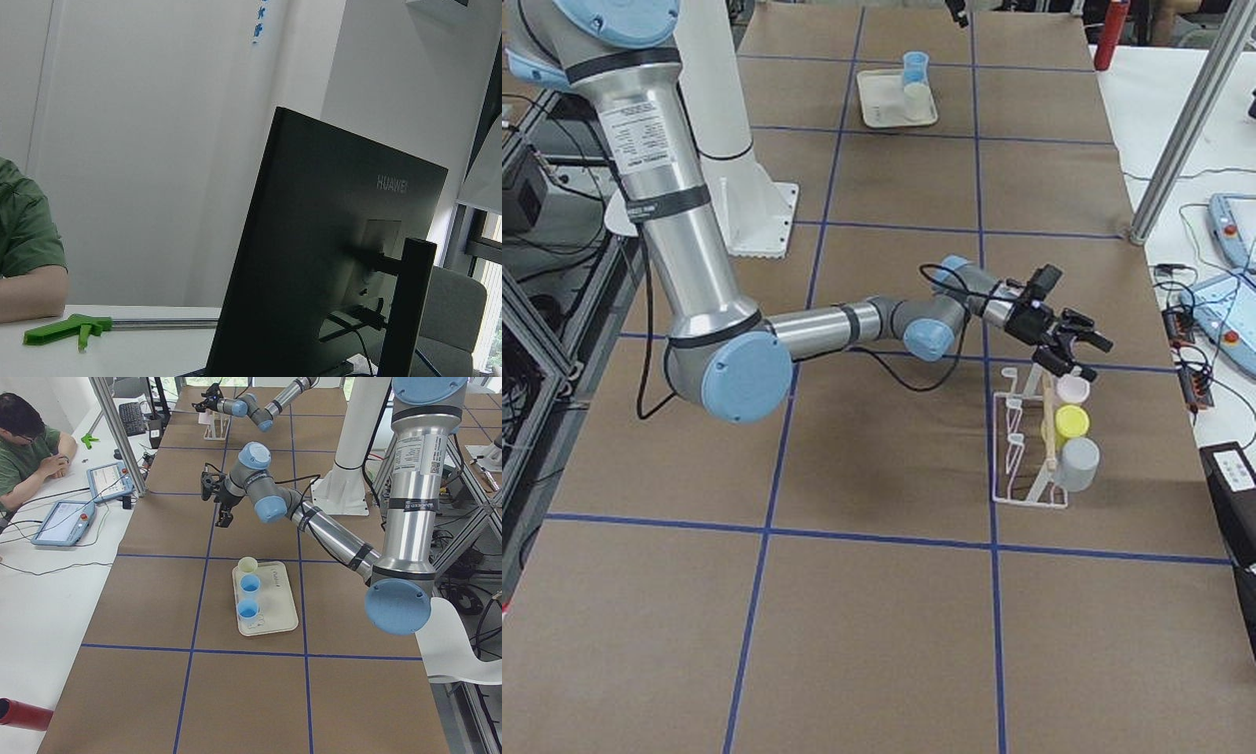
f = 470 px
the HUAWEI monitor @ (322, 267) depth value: 0.5 m
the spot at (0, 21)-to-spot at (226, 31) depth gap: 0.4 m
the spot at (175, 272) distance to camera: 2.4 m
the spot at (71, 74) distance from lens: 2.1 m
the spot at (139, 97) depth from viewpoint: 2.2 m
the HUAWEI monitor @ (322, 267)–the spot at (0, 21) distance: 1.9 m
